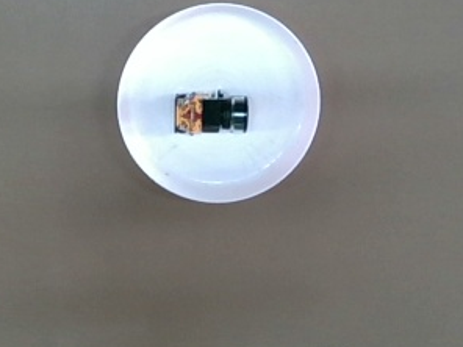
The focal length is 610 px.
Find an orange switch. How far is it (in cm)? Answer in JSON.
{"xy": [211, 113], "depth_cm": 54.5}
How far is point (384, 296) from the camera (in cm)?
62.2
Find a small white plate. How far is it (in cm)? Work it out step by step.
Position in the image: (219, 169)
Endpoints: (118, 103), (319, 103)
Size in the image = 319 − 118 = 201 px
Real size ≈ 18.5 cm
Depth = focal length × real size ÷ size in the image = 610 × 18.5 ÷ 201 = 56.1 cm
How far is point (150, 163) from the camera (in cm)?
57.4
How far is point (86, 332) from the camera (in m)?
0.628
